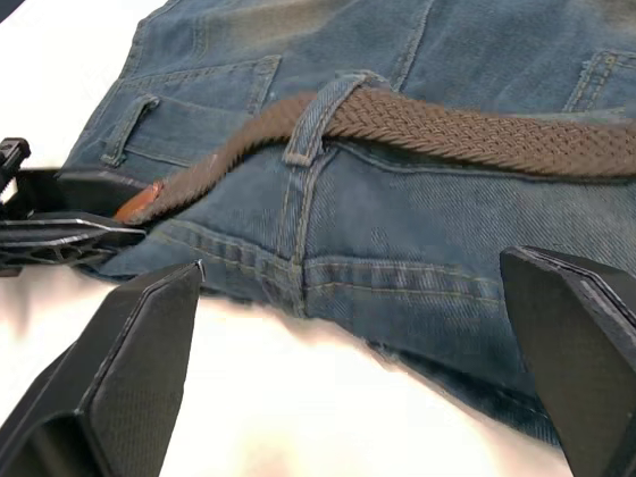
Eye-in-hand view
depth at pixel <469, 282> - 13.6 cm
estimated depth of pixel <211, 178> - 20.7 cm
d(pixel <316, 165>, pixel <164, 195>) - 9.2 cm
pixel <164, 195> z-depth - 22.5 cm
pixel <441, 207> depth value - 15.5 cm
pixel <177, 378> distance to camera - 8.9 cm
